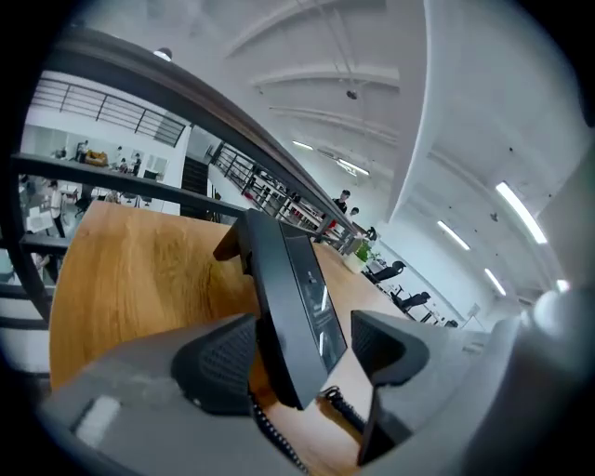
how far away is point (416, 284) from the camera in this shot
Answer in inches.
157
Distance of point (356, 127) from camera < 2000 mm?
No.
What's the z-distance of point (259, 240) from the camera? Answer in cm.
13
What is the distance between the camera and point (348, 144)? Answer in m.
3.85
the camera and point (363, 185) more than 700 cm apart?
No.
